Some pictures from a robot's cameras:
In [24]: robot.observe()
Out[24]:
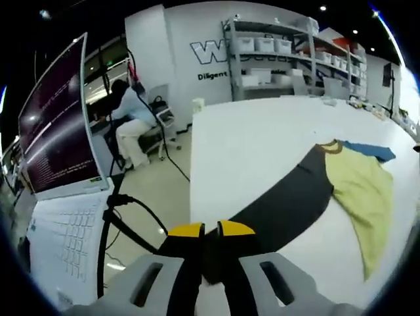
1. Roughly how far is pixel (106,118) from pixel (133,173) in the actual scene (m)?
0.86 meters
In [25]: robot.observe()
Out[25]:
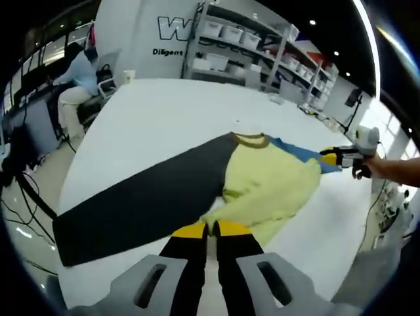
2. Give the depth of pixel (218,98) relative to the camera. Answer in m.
0.62 meters
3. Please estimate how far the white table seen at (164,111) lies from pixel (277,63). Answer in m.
2.51 meters
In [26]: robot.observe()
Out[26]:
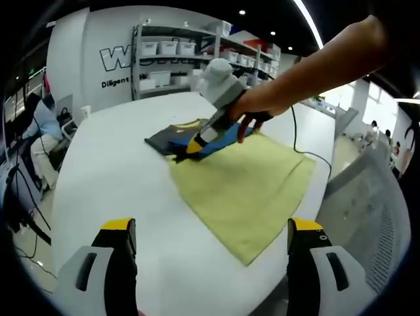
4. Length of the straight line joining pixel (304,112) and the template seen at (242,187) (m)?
1.18 meters
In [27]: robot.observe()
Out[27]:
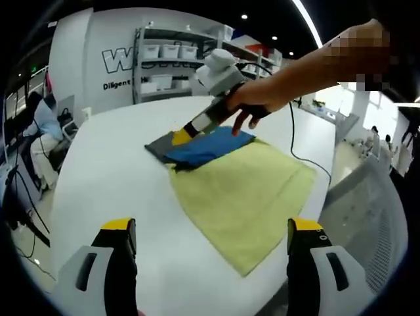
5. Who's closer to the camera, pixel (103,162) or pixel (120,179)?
pixel (120,179)
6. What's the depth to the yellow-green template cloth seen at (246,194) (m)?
0.26 meters
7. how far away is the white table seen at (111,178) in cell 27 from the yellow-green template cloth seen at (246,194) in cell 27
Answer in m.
0.29 meters
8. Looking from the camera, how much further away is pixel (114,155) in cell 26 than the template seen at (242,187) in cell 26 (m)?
0.05 meters
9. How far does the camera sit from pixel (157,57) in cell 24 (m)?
1.67 meters
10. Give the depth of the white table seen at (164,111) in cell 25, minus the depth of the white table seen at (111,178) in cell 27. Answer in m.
0.16 meters
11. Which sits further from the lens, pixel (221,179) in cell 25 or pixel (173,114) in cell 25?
pixel (173,114) in cell 25
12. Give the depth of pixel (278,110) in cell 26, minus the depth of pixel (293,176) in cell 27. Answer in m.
-0.10 meters
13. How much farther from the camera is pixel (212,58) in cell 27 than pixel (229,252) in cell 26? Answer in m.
0.04 meters
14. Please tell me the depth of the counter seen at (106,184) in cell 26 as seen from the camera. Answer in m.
0.22 meters
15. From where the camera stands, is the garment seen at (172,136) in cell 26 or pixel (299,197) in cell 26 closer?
pixel (299,197) in cell 26
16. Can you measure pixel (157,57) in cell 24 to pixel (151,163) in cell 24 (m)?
1.70 meters
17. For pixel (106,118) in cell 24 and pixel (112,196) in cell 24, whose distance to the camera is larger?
pixel (106,118) in cell 24
